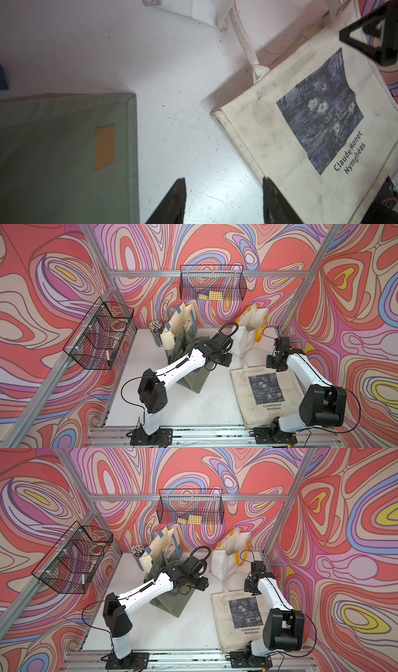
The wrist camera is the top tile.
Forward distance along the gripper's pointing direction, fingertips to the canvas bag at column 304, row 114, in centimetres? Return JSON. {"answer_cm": 20.0}
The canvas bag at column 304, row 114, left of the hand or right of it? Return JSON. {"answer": "right"}
